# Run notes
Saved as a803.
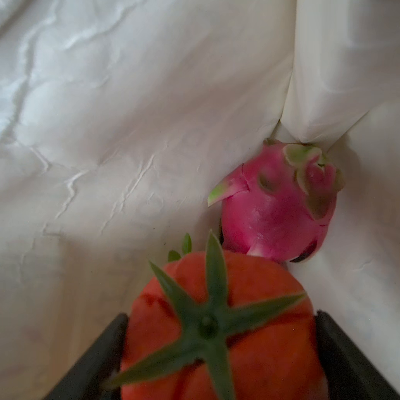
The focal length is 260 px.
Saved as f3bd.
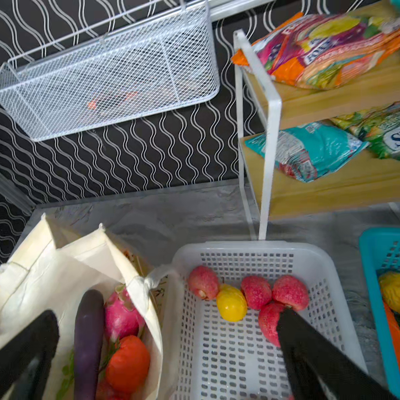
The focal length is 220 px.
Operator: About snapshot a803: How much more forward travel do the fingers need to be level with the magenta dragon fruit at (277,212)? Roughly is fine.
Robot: The gripper's remaining advance to be level with the magenta dragon fruit at (277,212) is 8 cm.
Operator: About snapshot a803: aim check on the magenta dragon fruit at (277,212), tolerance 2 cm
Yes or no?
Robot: No.
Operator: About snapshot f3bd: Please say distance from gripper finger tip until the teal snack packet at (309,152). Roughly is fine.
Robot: The separation between the fingertips and the teal snack packet at (309,152) measures 39 cm.
